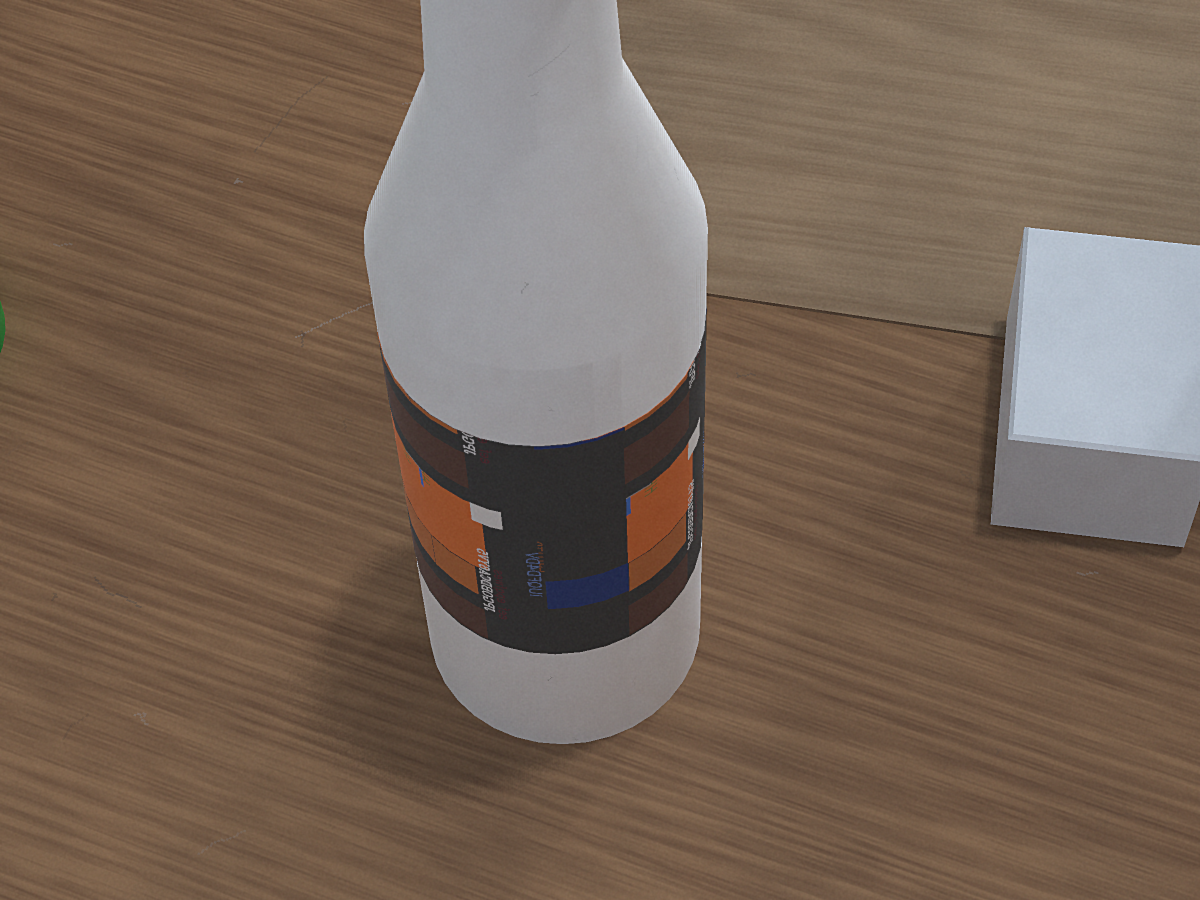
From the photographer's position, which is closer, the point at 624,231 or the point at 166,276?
the point at 624,231

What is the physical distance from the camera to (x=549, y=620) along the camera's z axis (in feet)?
1.556

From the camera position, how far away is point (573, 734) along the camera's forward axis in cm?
51.5

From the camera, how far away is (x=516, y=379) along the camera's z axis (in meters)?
0.407

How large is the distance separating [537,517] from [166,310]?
178 millimetres

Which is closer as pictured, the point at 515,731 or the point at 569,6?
the point at 569,6

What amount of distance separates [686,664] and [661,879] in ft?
0.159

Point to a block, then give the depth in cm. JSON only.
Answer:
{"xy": [1101, 389], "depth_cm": 52.1}

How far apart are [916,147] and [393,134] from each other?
0.133m

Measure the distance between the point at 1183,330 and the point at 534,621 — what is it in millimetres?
162

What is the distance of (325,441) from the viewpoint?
0.564m

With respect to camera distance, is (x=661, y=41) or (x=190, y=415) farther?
(x=661, y=41)

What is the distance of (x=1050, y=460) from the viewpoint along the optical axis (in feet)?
1.706

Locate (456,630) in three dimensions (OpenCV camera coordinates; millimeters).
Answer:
(-29, 37, 495)

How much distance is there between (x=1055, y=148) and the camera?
607mm

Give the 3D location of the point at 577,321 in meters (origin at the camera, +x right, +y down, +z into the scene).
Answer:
(-0.004, -0.021, 0.400)

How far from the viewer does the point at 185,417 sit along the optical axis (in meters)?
0.569

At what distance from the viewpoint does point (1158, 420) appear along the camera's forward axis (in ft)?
1.695
